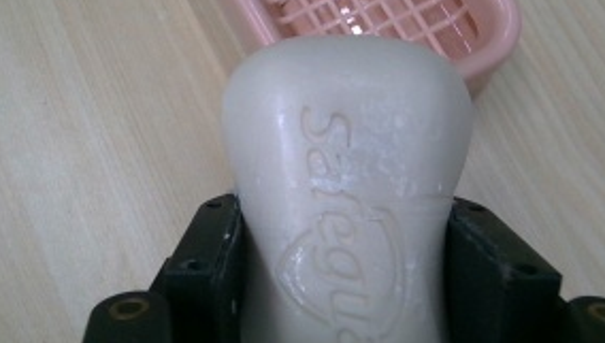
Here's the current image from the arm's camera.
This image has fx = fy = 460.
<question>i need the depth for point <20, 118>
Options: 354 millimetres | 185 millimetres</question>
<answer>185 millimetres</answer>
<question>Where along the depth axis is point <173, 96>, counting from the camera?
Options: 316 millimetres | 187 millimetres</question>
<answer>187 millimetres</answer>
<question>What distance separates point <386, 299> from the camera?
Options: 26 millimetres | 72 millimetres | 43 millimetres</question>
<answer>72 millimetres</answer>
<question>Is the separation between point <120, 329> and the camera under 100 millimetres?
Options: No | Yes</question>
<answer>Yes</answer>
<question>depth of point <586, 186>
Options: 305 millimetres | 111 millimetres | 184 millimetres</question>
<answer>184 millimetres</answer>
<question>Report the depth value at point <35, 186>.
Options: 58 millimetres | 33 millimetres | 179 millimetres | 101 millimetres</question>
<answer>179 millimetres</answer>
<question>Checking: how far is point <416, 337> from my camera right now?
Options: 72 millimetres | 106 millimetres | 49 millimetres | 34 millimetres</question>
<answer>72 millimetres</answer>
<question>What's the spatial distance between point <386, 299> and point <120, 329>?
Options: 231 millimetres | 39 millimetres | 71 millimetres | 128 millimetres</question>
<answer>39 millimetres</answer>
